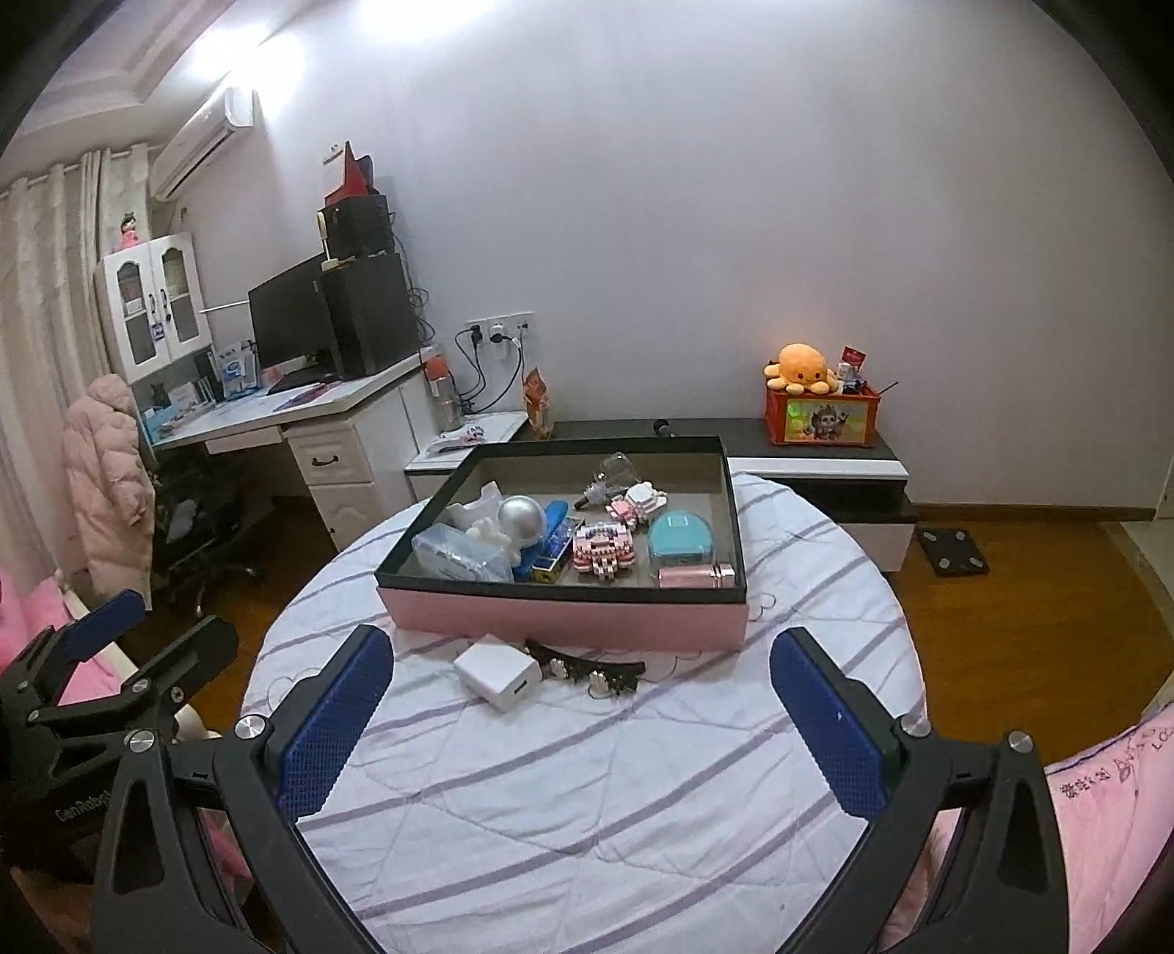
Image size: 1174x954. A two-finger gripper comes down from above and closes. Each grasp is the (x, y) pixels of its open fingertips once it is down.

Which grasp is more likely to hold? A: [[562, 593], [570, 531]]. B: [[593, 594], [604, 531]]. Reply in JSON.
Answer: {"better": "B", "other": "slips"}

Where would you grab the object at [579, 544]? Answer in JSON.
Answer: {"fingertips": [[573, 580], [636, 540]]}

